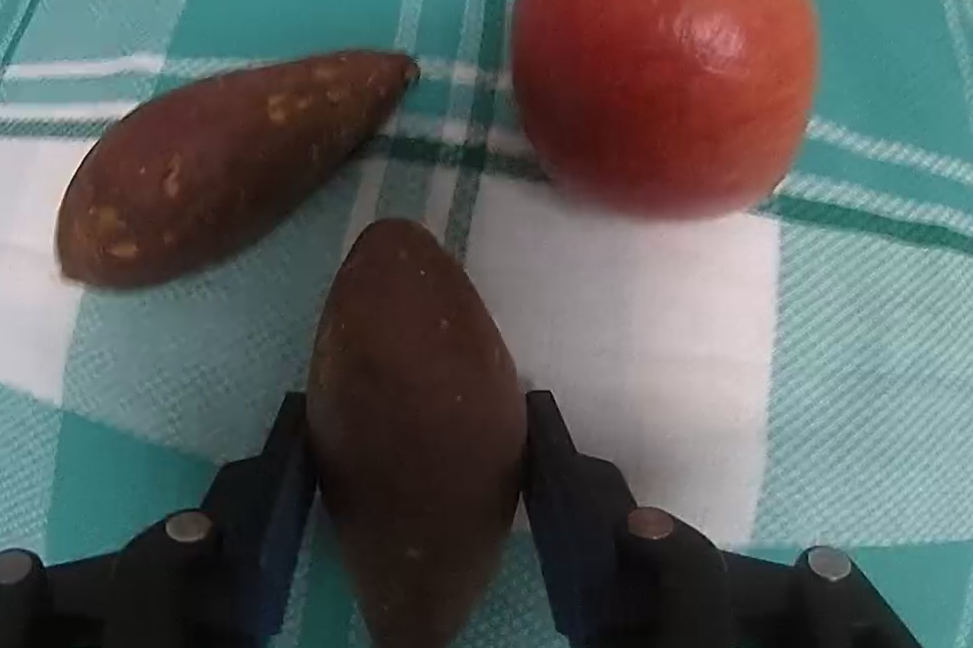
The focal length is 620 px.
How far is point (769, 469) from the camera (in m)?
0.113
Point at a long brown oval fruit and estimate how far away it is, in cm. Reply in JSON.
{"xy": [413, 392], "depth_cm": 9.6}
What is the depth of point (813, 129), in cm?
13.2
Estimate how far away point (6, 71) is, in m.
0.181
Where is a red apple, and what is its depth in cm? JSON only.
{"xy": [663, 27], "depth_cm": 8.5}
